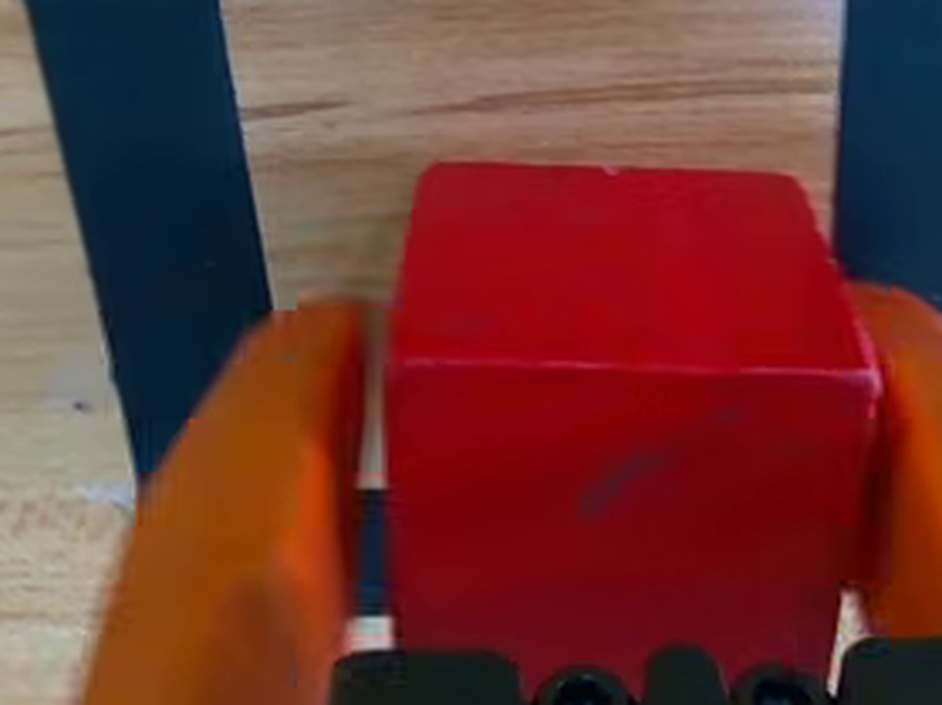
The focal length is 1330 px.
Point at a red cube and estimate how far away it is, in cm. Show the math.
Location: (629, 365)
Endpoints: (384, 422), (870, 439)
Size in pixels = sqrt((870 - 384)**2 + (439 - 422)**2) = 486 px
True size ~ 3.9 cm
Distance = focal length * true size / size in pixels = 1330 * 3.9 / 486 = 10.7 cm
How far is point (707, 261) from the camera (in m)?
0.12
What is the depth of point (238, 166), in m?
0.14
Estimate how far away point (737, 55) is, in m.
0.14
